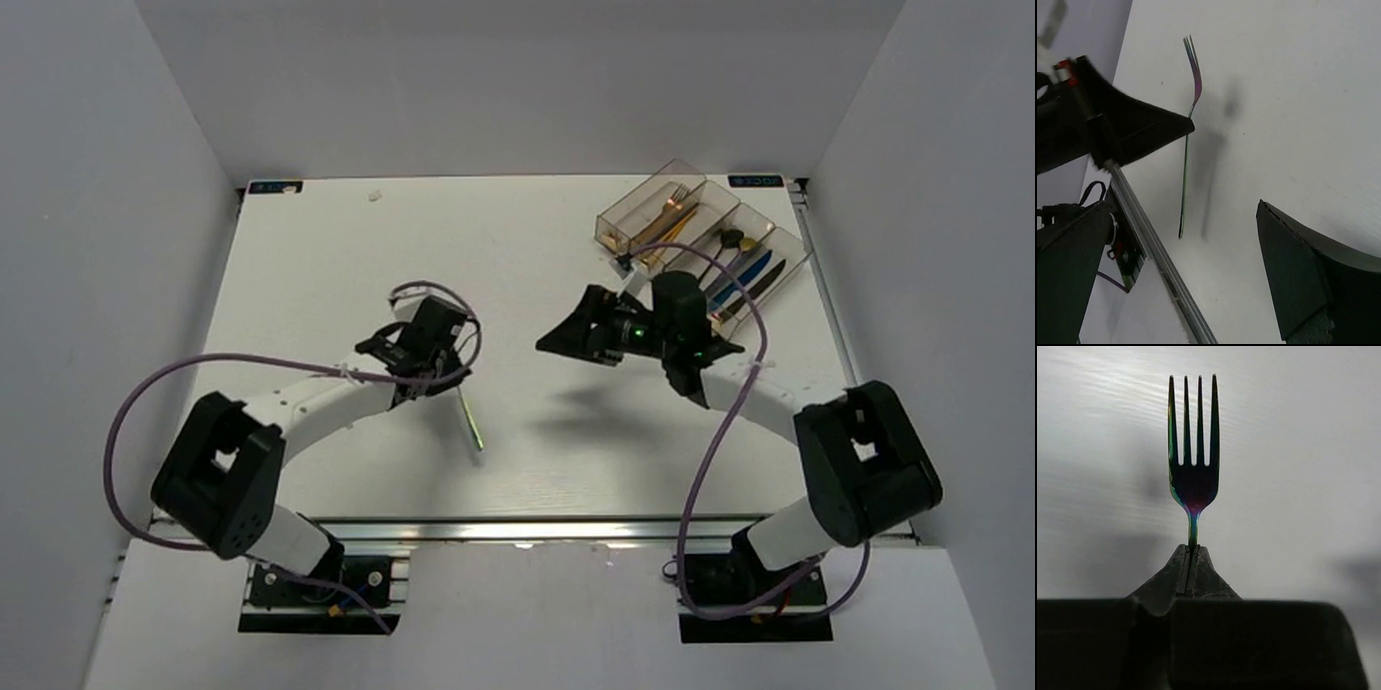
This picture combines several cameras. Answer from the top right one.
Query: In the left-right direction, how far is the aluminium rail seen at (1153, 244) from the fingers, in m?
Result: left 0.062
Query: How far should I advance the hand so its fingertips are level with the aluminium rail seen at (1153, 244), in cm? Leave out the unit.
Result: 12.0
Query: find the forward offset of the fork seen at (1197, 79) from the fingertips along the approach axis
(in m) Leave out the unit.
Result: 0.266
